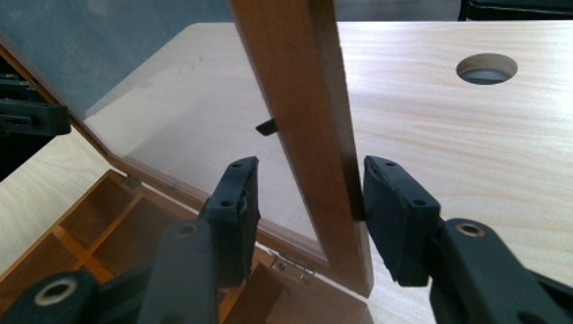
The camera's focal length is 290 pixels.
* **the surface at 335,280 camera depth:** 157mm
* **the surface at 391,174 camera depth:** 87mm
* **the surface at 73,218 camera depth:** 274mm
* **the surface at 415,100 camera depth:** 285mm
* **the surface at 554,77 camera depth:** 253mm
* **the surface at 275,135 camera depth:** 87mm
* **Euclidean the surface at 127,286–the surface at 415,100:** 288mm
